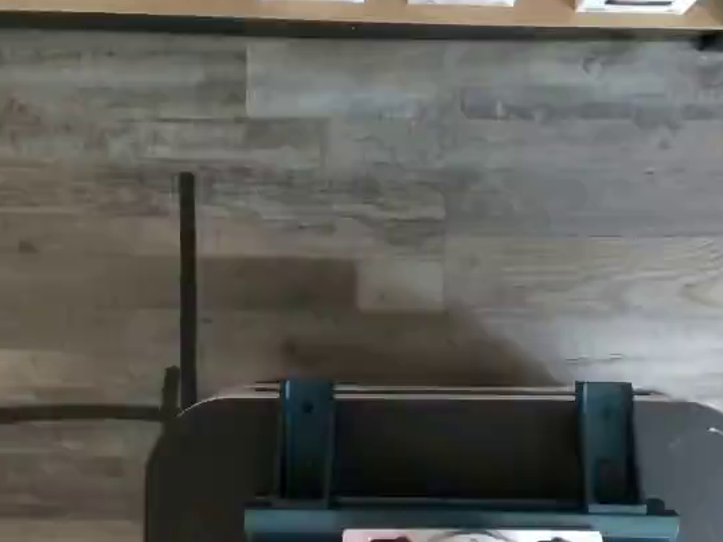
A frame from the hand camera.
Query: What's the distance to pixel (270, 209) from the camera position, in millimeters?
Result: 1005
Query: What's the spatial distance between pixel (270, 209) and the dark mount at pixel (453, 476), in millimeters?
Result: 479
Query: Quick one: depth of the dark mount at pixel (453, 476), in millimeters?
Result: 633
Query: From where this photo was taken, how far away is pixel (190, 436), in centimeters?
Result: 66.1
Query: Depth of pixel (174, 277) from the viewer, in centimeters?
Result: 101.3
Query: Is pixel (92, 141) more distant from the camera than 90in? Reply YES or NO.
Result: NO
